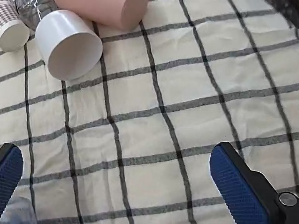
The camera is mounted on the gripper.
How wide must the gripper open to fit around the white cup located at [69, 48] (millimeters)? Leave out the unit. 64
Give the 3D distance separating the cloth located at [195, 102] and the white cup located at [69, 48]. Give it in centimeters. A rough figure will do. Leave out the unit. 14
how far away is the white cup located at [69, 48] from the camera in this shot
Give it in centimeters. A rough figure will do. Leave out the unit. 27
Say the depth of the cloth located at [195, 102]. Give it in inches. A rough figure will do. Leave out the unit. 10
